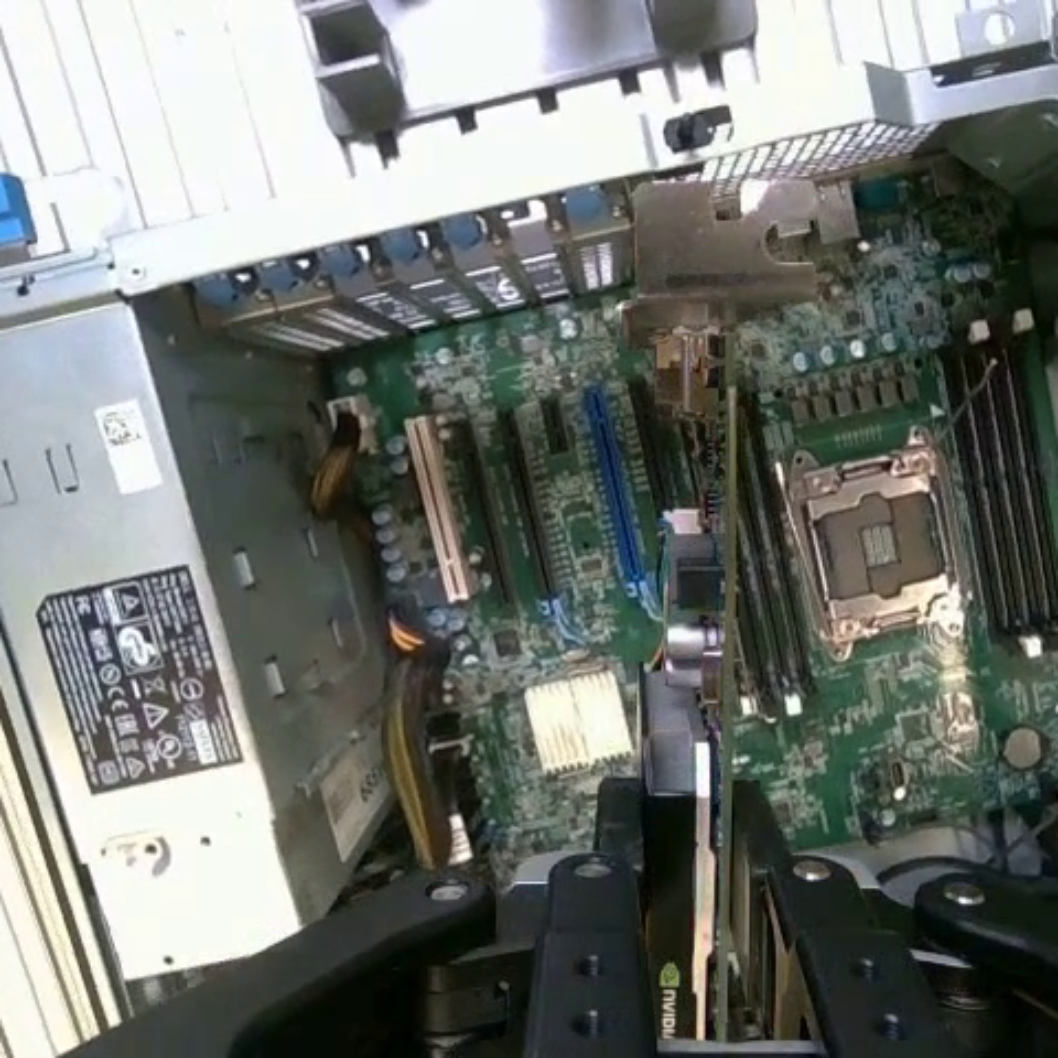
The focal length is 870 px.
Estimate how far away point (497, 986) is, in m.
0.103
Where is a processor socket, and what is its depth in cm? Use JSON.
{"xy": [871, 519], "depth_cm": 40.6}
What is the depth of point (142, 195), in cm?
40.9
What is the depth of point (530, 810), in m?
0.425
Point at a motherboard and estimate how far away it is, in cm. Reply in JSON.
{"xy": [920, 684], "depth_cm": 41.8}
